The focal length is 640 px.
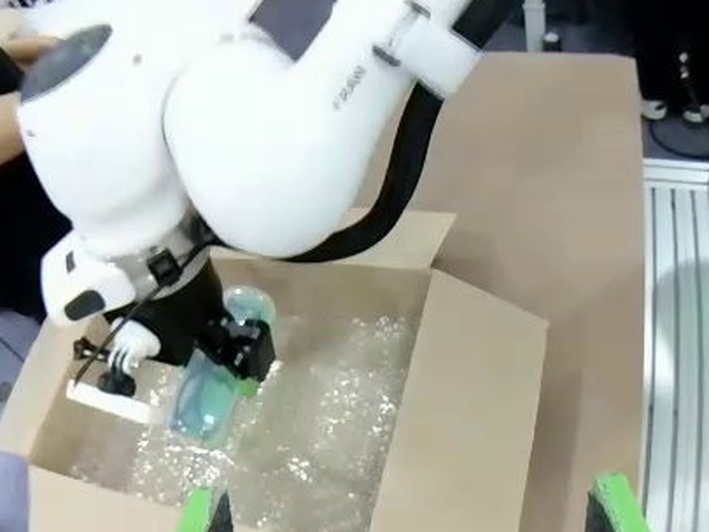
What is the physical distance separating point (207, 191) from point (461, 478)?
281 millimetres

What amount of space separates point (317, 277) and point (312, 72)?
0.33 m

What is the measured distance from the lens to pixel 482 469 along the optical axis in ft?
1.51

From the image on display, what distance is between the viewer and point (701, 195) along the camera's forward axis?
0.83 metres

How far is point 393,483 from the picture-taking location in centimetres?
44.3

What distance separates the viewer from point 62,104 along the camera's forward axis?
0.32 metres

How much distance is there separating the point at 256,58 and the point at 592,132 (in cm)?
54.8

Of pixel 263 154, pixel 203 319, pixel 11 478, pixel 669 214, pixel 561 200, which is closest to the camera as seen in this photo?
pixel 263 154

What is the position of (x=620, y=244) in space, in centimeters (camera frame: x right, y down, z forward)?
(28.6, -2.7, 64.5)

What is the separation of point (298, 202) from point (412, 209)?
42.9cm

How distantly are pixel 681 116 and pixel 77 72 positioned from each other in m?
2.08

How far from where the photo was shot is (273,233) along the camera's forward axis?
1.122ft

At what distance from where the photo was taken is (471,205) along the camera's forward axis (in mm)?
728

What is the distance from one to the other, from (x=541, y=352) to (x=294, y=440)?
0.25m

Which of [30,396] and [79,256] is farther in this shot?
[30,396]

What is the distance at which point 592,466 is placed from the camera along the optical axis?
51.2cm

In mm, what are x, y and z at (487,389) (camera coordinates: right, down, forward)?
(108, 100, 503)

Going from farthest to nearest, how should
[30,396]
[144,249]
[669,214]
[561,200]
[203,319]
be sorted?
[669,214] > [561,200] > [30,396] > [203,319] > [144,249]

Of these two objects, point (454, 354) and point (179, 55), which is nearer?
point (179, 55)

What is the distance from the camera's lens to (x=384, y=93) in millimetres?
316

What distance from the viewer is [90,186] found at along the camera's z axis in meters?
0.36

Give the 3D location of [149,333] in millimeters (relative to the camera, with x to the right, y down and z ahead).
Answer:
(-149, 47, 444)
